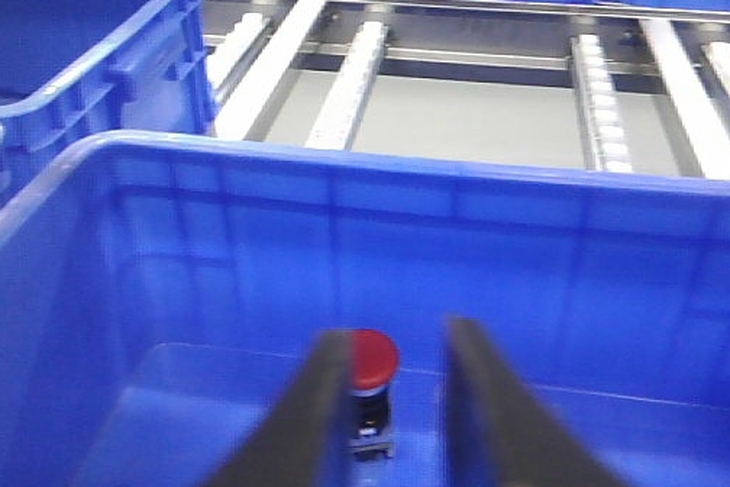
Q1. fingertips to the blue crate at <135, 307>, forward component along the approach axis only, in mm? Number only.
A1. 299

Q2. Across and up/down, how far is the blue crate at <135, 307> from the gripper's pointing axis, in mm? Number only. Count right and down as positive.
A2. (-163, 163)

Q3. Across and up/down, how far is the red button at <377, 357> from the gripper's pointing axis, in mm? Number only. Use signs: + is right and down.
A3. (-8, 153)

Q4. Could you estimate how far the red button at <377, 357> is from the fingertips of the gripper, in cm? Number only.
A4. 27.6

